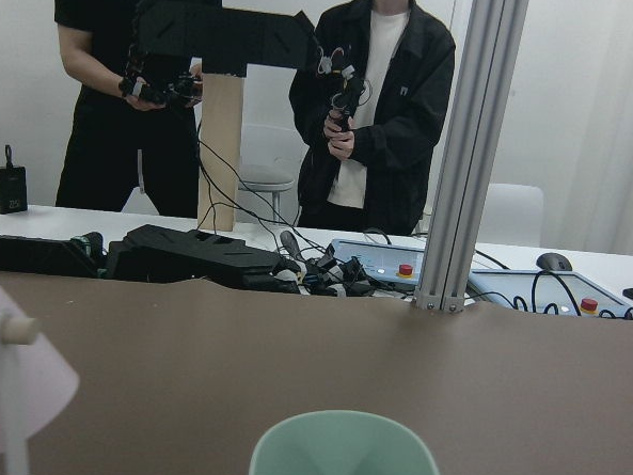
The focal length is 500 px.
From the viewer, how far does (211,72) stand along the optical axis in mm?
1201

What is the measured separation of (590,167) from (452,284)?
236.2 centimetres

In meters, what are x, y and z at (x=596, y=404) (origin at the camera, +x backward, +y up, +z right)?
(-0.541, -0.180, 0.303)

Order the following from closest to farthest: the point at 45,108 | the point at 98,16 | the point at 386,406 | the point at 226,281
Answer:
the point at 386,406
the point at 226,281
the point at 98,16
the point at 45,108

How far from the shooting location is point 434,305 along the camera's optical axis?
2.346ft

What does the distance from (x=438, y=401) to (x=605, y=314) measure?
584 millimetres

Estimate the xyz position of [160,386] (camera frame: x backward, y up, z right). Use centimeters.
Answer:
(-48.6, -14.7, -15.3)

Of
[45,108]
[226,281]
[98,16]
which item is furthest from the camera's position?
[45,108]

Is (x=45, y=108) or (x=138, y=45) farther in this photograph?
(x=45, y=108)

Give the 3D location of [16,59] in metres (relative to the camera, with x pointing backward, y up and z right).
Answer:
(-2.341, 0.854, -1.435)

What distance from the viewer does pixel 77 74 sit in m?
1.555

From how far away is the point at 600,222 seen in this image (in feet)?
8.464

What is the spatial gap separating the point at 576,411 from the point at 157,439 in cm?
42.1

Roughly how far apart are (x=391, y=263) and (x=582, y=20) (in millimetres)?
2136

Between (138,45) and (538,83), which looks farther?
(538,83)

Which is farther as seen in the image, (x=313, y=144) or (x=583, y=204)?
(x=583, y=204)

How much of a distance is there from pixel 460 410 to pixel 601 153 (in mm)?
2551

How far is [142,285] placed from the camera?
2.301ft

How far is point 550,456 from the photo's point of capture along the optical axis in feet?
1.483

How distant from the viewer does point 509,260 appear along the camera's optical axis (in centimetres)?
134.2

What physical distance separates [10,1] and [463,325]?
8.421 ft

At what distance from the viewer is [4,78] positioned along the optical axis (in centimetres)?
236.2

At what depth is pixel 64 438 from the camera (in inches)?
15.94
